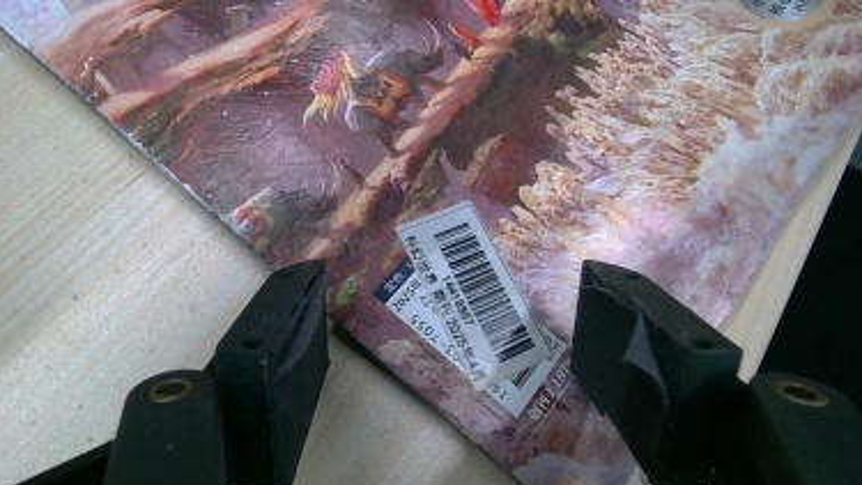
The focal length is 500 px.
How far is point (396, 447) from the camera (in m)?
0.103
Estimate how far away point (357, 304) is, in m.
0.112
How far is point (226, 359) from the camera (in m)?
0.065
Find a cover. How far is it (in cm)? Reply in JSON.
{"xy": [442, 139], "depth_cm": 13.0}
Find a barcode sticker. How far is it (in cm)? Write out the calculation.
Position in the image: (470, 302)
Opposite edges: (430, 216), (514, 372)
Apparent size = sqrt((514 - 430)^2 + (372 - 216)^2) = 177 px
Actual size: about 4.2 cm
Distance from the camera = focal length * actual size / apparent size = 500 * 4.2 / 177 = 11.9 cm
